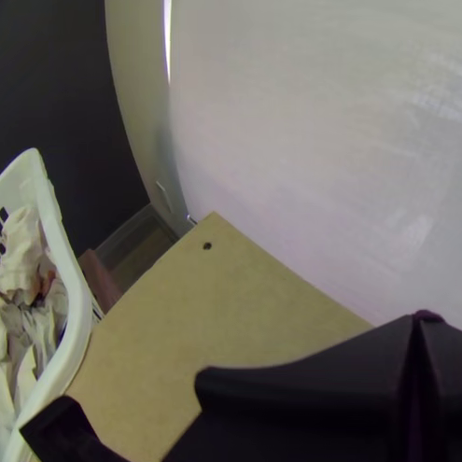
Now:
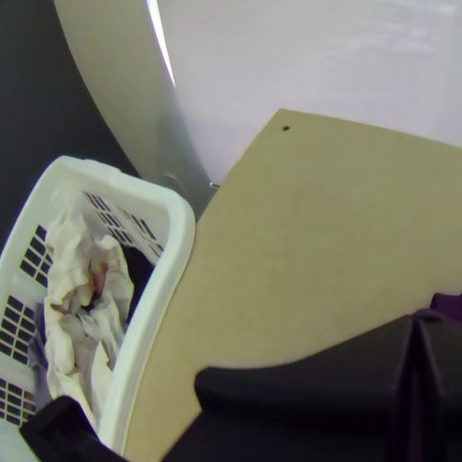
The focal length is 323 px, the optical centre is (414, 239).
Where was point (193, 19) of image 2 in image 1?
[193, 44]
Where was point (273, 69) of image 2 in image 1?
[252, 135]
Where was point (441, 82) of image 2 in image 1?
[427, 219]
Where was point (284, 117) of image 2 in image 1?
[213, 224]
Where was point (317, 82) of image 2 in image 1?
[291, 169]
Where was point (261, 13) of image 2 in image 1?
[249, 65]
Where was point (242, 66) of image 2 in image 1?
[225, 118]
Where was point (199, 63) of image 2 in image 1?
[191, 95]
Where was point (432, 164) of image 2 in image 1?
hidden
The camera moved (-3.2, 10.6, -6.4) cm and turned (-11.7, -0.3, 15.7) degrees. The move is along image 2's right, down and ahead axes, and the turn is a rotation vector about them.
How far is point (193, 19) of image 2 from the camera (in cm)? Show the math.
Match in image 1: (193, 44)
Lens distortion: too large to triangulate
Depth by eye ≈ 31.4 cm
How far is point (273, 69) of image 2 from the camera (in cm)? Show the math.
Match in image 1: (252, 135)
Lens distortion: too large to triangulate
Depth by eye ≈ 37.9 cm
